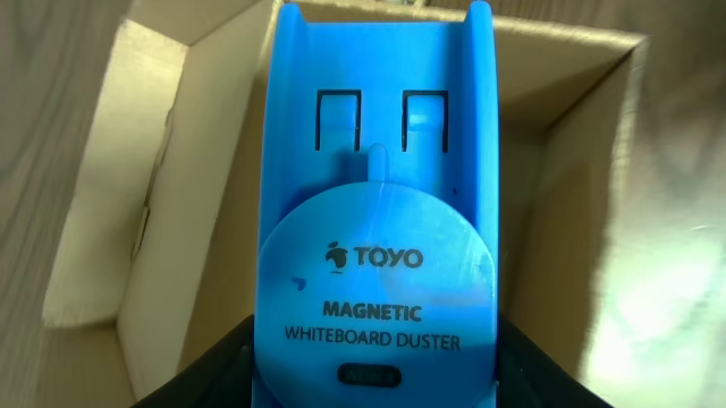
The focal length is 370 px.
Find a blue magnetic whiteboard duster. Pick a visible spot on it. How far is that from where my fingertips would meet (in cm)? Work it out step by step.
Where the fingertips would meet: pixel (362, 334), depth ≈ 9.5 cm
Blue magnetic whiteboard duster: pixel (377, 312), depth ≈ 7.4 cm
Forward = object depth - fingertip depth = 7.4 - 9.5 = -2.1 cm
Right of the fingertips ≈ 0.3 cm
Down from the fingertips ≈ -1.2 cm
Total distance = sqrt(forward^2 + right^2 + down^2) = sqrt((-2.1)^2 + 0.3^2 + (-1.2)^2) = 2.4 cm
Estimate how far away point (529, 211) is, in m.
0.21
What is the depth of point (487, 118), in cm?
8.1
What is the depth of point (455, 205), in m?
0.09
